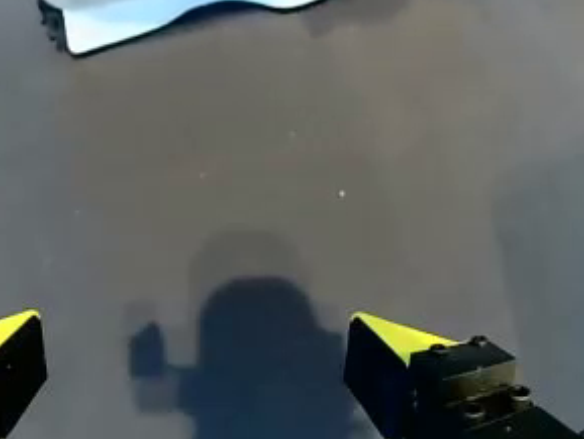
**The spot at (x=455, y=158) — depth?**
27 centimetres

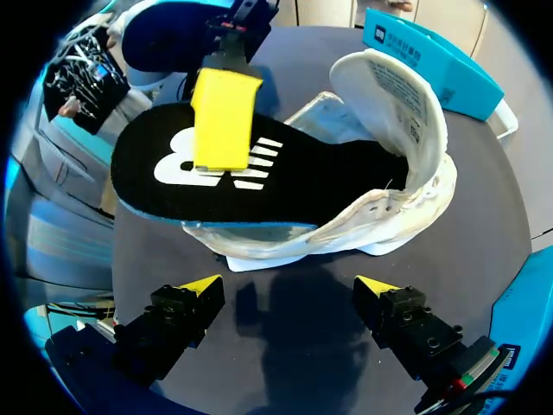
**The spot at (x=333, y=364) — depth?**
14 centimetres

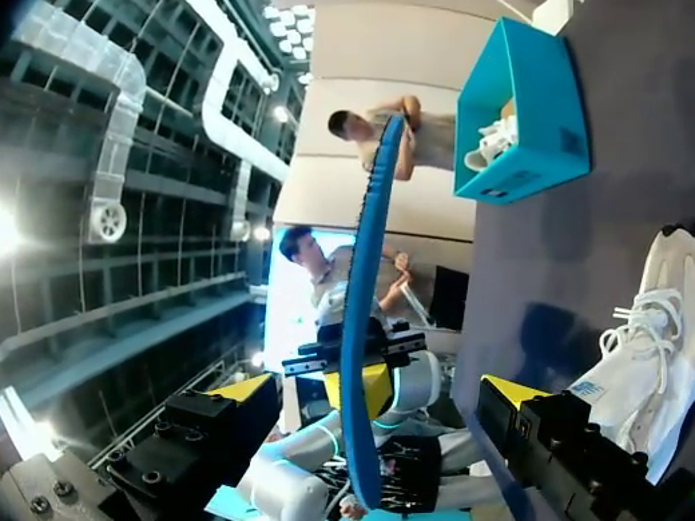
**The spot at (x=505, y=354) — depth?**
55 centimetres

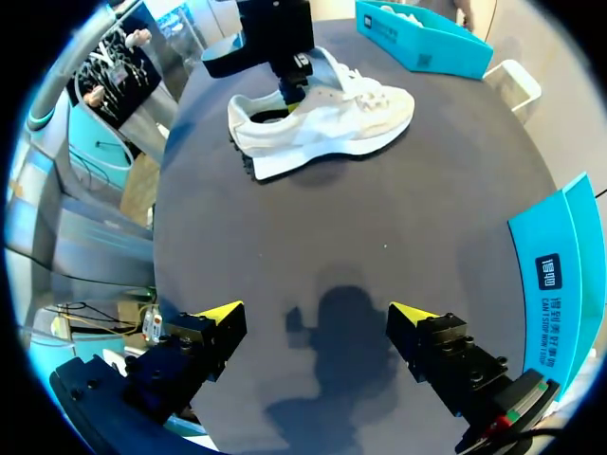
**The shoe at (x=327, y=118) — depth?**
21 centimetres

